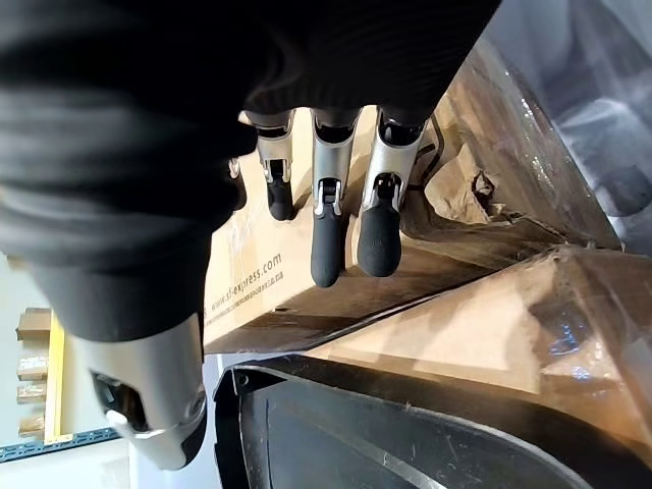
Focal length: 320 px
Q1. Depth of the point at (x=562, y=434) from the viewer?
A1. Approximately 8.7 cm.

Q2. Depth of the point at (x=573, y=286) from the viewer?
A2. Approximately 11.5 cm.

Q3. Depth of the point at (x=559, y=303) from the viewer?
A3. Approximately 11.8 cm.

Q4. Depth of the point at (x=480, y=176) from the viewer?
A4. Approximately 12.0 cm.

Q5. Depth of the point at (x=517, y=178) from the viewer?
A5. Approximately 13.7 cm.

Q6. Depth of the point at (x=458, y=222) from the viewer?
A6. Approximately 12.3 cm.

